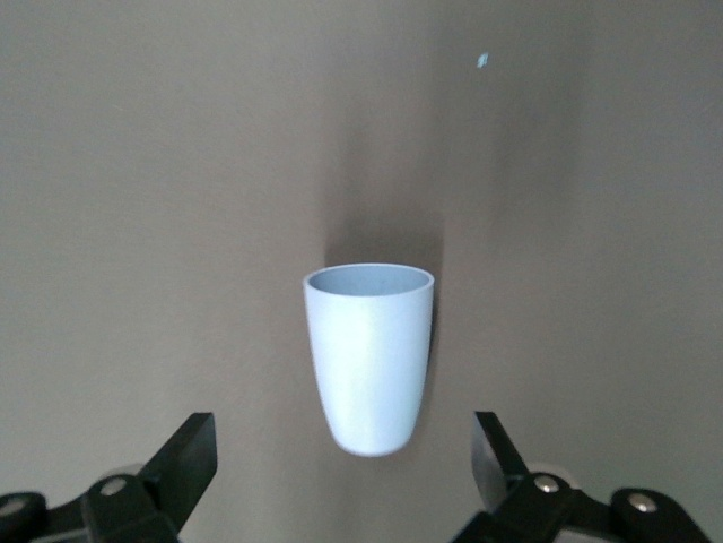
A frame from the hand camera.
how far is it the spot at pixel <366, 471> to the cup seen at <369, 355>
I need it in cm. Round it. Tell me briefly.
From the spot at pixel <366, 471> to the cup seen at <369, 355> it is 12 cm.

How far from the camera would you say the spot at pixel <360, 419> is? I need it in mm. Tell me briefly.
Relative to the camera, the spot at pixel <360, 419> sits at a depth of 269 mm.

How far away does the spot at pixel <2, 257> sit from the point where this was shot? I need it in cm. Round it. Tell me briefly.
Along the camera's viewing axis, the spot at pixel <2, 257> is 28 cm out.

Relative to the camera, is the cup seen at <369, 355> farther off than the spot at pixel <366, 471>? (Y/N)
N

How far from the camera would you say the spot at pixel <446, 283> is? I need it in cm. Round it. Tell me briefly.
The spot at pixel <446, 283> has a depth from the camera of 31 cm.

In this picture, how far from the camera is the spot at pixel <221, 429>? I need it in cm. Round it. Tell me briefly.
The spot at pixel <221, 429> lies at roughly 31 cm from the camera.

